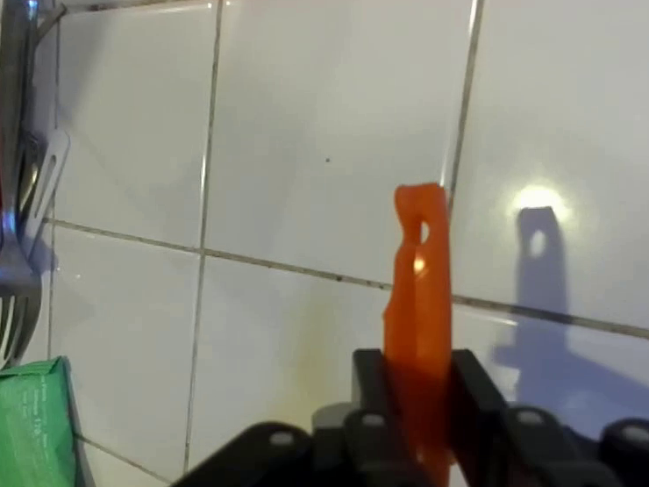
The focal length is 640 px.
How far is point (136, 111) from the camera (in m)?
0.30
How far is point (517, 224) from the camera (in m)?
0.20
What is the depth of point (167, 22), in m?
0.28
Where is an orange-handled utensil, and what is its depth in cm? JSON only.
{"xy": [419, 308], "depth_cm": 15.6}
